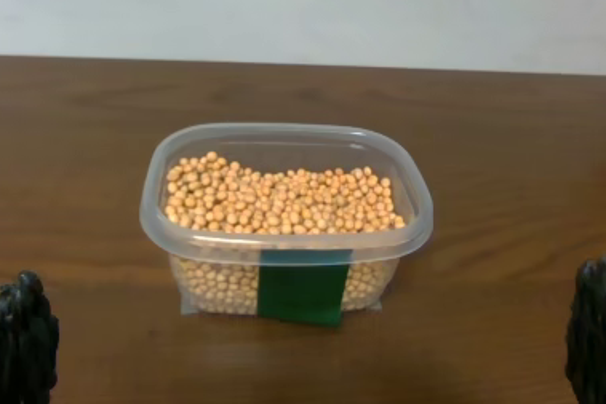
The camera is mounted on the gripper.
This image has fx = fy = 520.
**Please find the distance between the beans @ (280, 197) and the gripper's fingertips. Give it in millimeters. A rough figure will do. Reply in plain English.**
I'd put it at 206 mm.

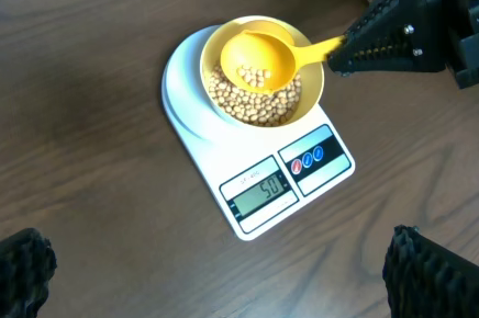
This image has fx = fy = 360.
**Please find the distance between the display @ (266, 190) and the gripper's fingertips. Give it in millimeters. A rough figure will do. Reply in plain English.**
I'd put it at 277 mm.

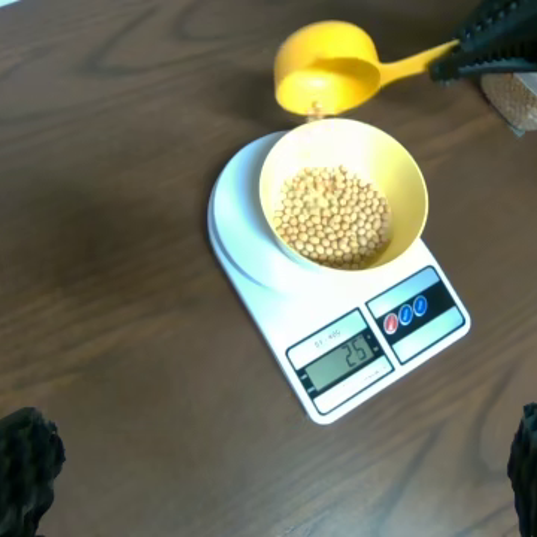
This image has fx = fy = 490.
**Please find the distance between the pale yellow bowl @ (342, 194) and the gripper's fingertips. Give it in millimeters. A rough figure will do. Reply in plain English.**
I'd put it at 301 mm.

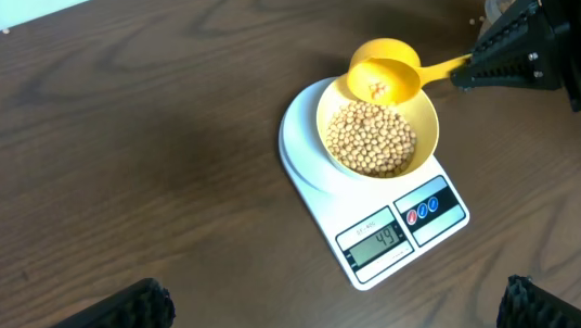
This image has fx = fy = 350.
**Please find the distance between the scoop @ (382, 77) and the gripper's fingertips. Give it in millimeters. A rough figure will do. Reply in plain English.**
I'd put it at 254 mm.

